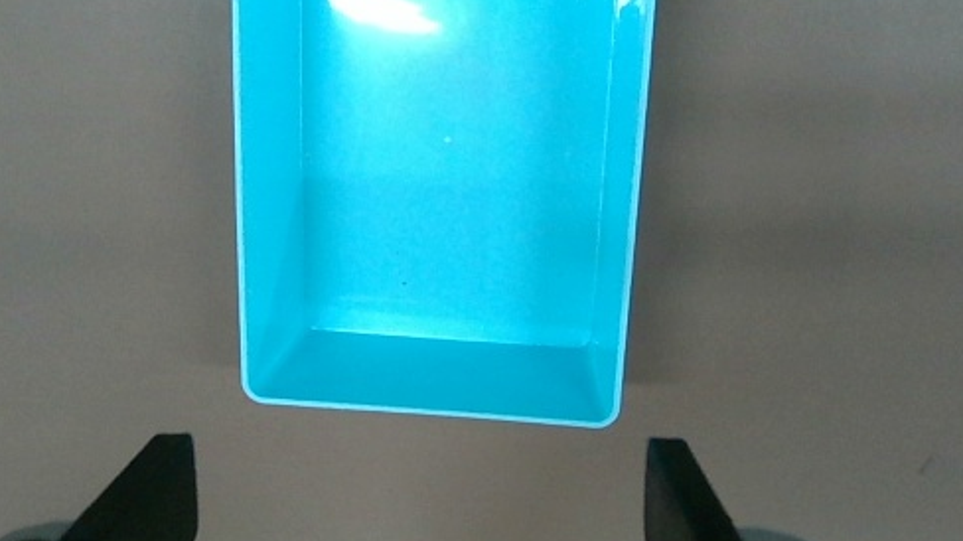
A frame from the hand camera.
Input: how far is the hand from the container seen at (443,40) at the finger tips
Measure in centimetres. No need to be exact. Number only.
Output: 41
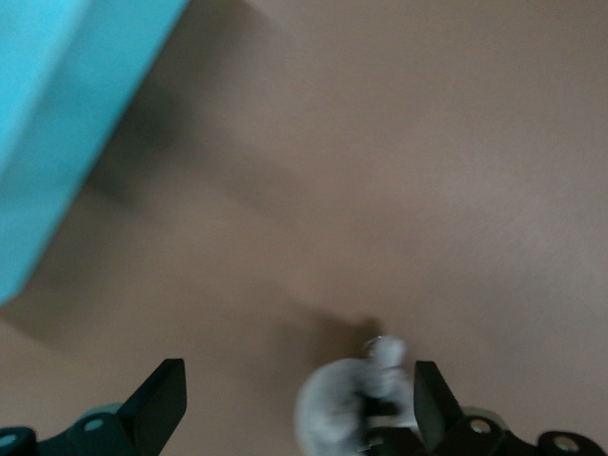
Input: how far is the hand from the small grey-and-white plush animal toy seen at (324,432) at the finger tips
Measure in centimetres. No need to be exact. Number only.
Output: 15
